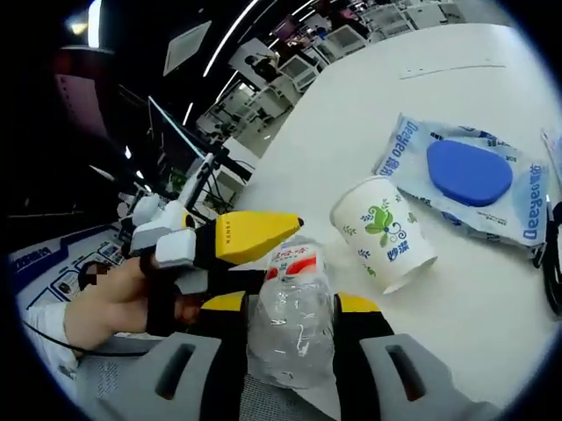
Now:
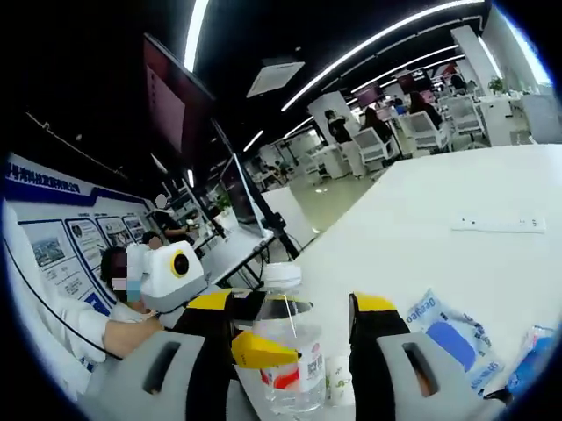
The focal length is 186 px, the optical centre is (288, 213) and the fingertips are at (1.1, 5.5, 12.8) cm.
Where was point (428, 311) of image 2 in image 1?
[414, 137]
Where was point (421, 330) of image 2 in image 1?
[415, 161]
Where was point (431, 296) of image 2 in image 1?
[408, 120]
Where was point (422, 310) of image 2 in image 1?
[407, 137]
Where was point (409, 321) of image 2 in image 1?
[398, 155]
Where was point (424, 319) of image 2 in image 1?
[414, 147]
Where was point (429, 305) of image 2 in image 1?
[411, 130]
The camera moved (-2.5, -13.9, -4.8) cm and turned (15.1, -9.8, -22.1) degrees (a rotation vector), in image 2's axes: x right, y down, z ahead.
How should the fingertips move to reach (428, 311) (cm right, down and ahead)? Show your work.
In image 1: (414, 137)
Lens distortion: too large to triangulate
Estimated depth ≈ 20.2 cm
Right of the camera ≈ 22.6 cm
Down from the camera ≈ 15.9 cm
Offset = (right, down, depth) − fingertips = (22.6, 15.9, 20.2) − (1.1, 5.5, 12.8) = (21.5, 10.4, 7.4) cm
Between the fingers? no
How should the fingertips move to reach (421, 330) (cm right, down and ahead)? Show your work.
In image 1: (415, 161)
Lens distortion: too large to triangulate
Estimated depth ≈ 18.8 cm
Right of the camera ≈ 20.5 cm
Down from the camera ≈ 18.2 cm
Offset = (right, down, depth) − fingertips = (20.5, 18.2, 18.8) − (1.1, 5.5, 12.8) = (19.4, 12.7, 6.0) cm
Between the fingers? no
